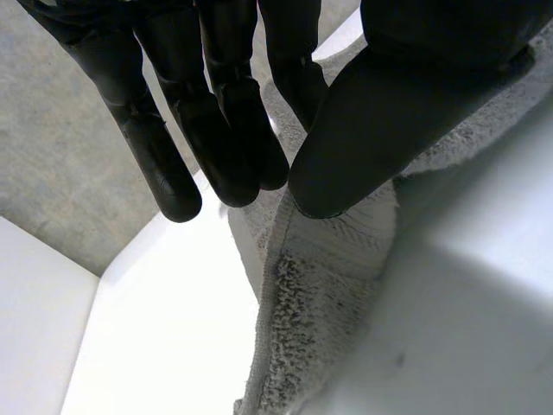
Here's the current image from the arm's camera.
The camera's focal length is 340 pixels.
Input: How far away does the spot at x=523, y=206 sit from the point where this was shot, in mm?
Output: about 151 mm
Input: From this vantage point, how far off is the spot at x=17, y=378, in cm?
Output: about 37.0 cm
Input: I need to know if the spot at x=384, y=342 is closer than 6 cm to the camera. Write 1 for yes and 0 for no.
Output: 0
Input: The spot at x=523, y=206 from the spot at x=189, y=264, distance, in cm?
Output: about 31.0 cm
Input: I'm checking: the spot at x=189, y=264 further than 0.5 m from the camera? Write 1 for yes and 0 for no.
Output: 0
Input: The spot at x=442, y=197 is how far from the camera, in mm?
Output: about 184 mm
